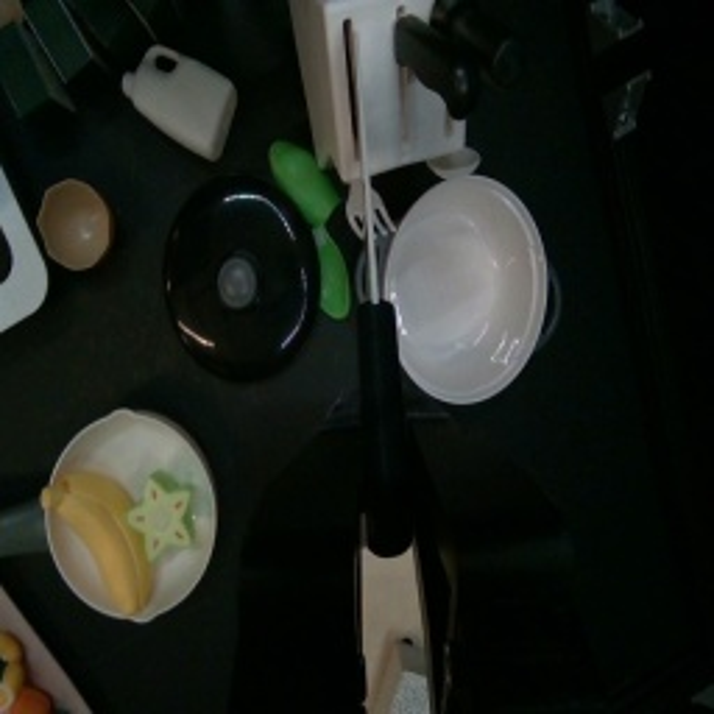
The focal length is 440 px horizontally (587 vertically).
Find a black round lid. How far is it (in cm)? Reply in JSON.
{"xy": [241, 274], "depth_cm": 29.2}
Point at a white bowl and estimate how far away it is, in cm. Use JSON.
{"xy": [467, 271], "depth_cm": 34.0}
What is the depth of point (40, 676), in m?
0.33
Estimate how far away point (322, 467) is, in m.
0.09
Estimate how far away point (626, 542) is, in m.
0.40
